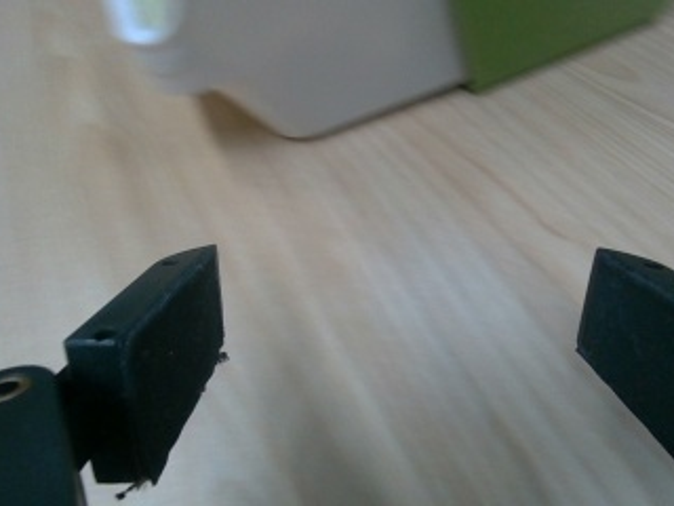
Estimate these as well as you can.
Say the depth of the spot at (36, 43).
23.7 centimetres

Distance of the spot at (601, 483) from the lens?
11.4 centimetres

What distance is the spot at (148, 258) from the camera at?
16.1 centimetres

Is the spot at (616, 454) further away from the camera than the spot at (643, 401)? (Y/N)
Y

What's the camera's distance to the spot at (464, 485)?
11.6 centimetres

